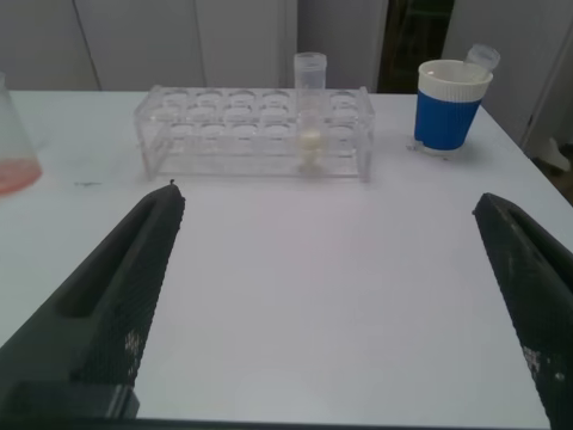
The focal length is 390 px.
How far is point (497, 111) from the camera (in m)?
1.54
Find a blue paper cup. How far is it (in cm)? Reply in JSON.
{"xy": [438, 135], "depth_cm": 44.2}
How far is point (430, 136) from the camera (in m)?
0.45
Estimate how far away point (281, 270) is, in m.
0.32
